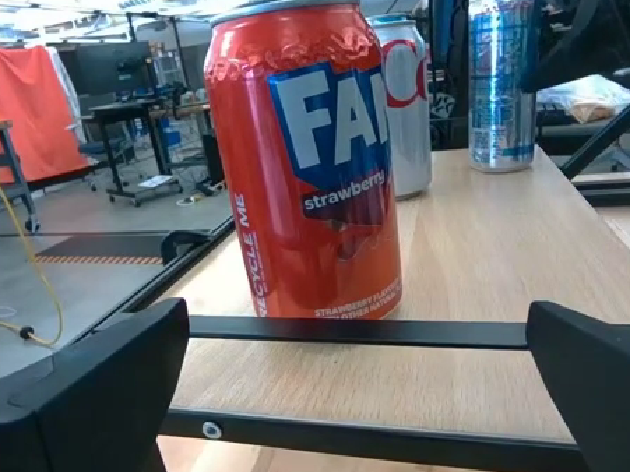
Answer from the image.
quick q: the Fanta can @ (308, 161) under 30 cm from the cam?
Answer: yes
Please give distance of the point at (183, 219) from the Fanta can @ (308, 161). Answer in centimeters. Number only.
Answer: 387.9
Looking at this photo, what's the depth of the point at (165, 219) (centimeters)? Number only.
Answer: 397.1
